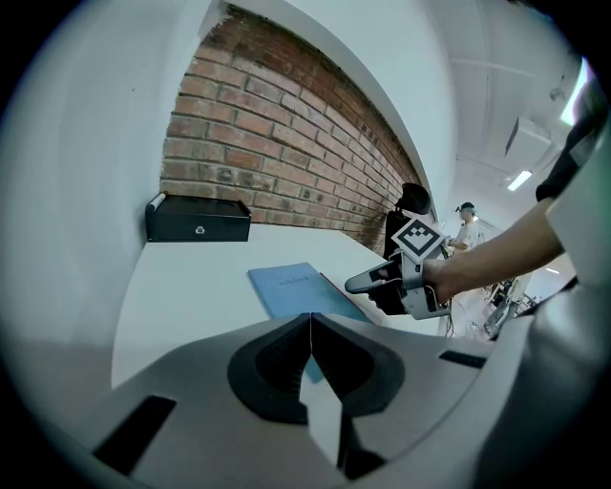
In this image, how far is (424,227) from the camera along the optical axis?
0.647 ft

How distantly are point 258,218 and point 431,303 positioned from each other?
53.9 centimetres

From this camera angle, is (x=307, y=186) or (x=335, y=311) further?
(x=307, y=186)

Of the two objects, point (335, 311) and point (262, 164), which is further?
point (262, 164)

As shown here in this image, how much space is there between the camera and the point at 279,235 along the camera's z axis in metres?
0.487

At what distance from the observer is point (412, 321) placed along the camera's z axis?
0.918 feet

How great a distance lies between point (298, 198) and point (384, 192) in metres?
0.743

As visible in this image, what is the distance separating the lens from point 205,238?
0.985 ft

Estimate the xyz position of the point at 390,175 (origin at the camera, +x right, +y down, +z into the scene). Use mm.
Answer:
(616, -500, 922)

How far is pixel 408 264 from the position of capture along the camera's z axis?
0.624ft

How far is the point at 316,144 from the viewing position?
1.646ft

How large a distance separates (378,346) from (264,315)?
0.182 metres

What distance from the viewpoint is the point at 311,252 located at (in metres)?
0.448

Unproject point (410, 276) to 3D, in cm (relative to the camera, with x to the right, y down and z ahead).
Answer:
(15.0, 4.9, 18.0)

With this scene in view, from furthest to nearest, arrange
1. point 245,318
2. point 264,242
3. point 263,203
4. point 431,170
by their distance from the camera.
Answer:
point 431,170 → point 263,203 → point 264,242 → point 245,318

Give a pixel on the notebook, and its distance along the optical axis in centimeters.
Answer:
[291, 287], 26.1 centimeters

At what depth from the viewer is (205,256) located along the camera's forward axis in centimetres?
26.4

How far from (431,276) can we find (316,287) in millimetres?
201
